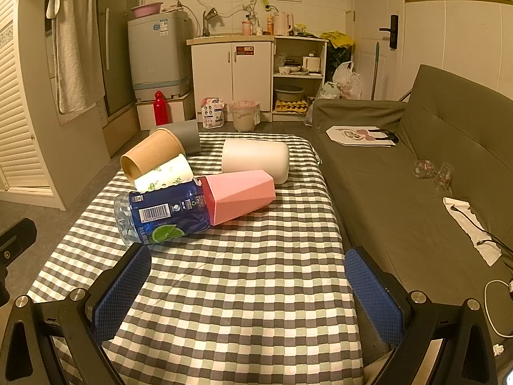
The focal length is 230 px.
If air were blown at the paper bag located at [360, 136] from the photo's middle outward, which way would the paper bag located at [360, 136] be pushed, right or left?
right

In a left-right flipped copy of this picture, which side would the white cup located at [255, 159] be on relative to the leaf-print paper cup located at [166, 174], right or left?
left

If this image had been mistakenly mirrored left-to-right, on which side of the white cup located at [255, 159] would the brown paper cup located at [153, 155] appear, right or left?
right

